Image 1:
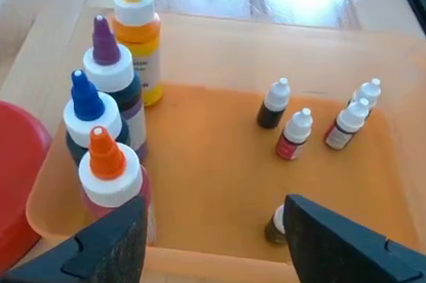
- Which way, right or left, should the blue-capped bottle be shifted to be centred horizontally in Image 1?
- Right
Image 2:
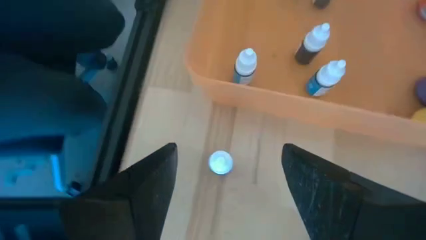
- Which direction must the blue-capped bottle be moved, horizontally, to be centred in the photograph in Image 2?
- Left
